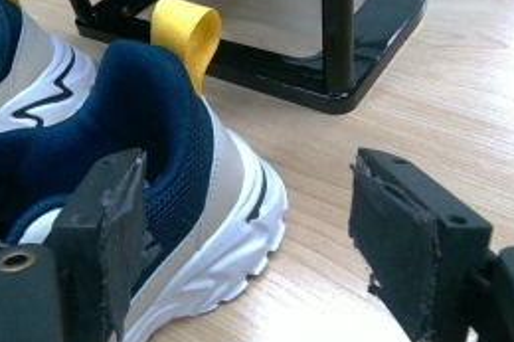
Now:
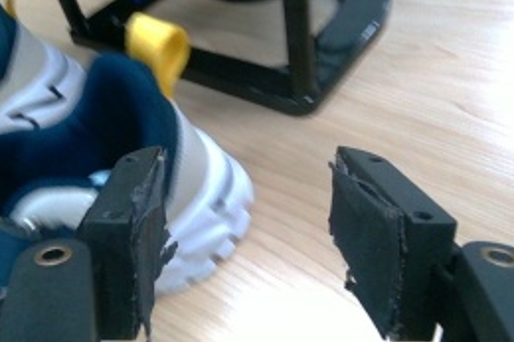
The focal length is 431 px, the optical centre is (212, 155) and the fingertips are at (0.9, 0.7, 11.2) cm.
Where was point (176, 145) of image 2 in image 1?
[209, 146]
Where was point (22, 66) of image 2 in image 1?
[27, 58]
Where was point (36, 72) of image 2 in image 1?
[42, 65]
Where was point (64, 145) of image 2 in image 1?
[74, 146]
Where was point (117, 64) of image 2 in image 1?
[139, 51]
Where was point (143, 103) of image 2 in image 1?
[169, 97]
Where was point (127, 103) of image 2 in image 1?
[150, 97]
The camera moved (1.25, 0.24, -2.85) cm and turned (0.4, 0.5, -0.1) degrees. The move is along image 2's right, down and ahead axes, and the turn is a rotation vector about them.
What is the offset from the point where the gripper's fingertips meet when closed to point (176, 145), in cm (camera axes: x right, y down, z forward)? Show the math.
Same point in image 1: (209, 146)
Lens distortion: small
Without the rotation = (209, 146) rotated by (-0.4, -0.5, 0.1) degrees = (205, 149)
Parallax in x = 205 - 176 = 29 px
Pixels from centre = 205 - 212 = -7 px
Depth = (focal length * move right - pixels from centre * move ahead) / parallax = (431 * 1.25 - (-7) * (-2.85)) / 29 = (538.75 - 19.95) / 29 = 518.8 / 29 = 17.9 cm
Right of the camera = (x - centre x) * depth / focal length = (176 - 212) * 17.9 / 431 = -1.5 cm
Down from the camera = (y - centre y) * depth / focal length = (145 - 155) * 17.9 / 431 = -0.4 cm
From the fingertips = (right, down, depth) - fingertips = (-1.5, -0.4, 17.9) - (0.9, 0.7, 11.2) = (-2.4, -1.1, 6.7) cm
Is that point where the fingertips would close? no
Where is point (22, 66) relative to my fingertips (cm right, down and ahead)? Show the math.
Same point in image 1: (27, 58)
Lens distortion: small
Without the rotation = (27, 58) rotated by (-0.4, -0.5, 0.1) degrees = (23, 60)
Parallax in y = 60 - 66 = -6 px, too small to triangulate
Estimated depth: about 30.3 cm
Right of the camera = (x - centre x) * depth / focal length = (22 - 212) * 30.3 / 431 = -13.4 cm
Down from the camera = (y - centre y) * depth / focal length = (66 - 155) * 30.3 / 431 = -6.3 cm
From the fingertips = (right, down, depth) - fingertips = (-13.4, -6.3, 30.3) - (0.9, 0.7, 11.2) = (-14.3, -7.0, 19.1) cm
Is that point where the fingertips would close? no
